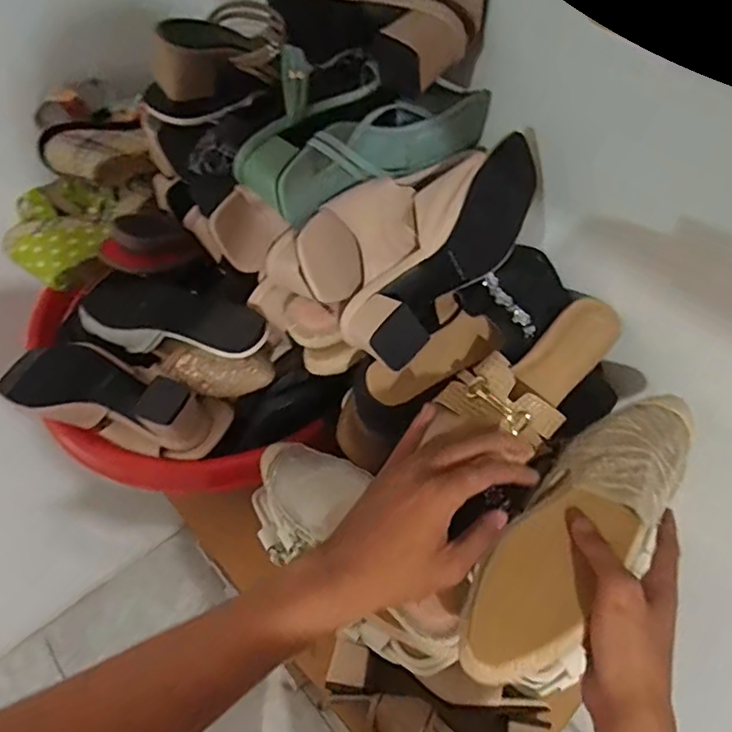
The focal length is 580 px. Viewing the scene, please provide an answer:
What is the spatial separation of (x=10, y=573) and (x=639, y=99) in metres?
1.221

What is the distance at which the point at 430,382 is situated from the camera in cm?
53.4

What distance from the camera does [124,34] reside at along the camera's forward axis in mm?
695

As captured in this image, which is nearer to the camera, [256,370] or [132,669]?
[132,669]

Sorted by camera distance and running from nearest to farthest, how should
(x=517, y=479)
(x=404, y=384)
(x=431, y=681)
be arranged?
(x=517, y=479) → (x=404, y=384) → (x=431, y=681)

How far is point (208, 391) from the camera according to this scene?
1.896 feet

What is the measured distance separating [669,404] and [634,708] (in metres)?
0.259

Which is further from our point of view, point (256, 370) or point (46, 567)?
point (46, 567)

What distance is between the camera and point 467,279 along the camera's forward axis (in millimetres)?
539

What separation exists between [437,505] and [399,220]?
27.8 centimetres

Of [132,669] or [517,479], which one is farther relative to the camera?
[517,479]

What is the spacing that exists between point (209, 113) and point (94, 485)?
2.570 feet

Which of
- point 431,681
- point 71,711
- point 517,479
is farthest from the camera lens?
point 431,681

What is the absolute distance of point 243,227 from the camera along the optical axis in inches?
22.39

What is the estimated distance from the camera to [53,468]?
3.388 ft

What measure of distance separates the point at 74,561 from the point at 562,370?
42.61 inches

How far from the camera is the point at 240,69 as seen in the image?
567 millimetres

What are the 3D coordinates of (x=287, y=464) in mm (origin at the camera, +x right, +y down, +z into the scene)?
(-76, 95, 562)

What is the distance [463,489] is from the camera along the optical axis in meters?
0.380

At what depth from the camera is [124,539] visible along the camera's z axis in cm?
127.9

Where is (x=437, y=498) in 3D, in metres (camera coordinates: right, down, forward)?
(0.046, 0.086, 0.376)

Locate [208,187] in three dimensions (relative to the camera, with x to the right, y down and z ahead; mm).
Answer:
(-154, -174, 572)

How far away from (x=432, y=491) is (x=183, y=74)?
1.486ft
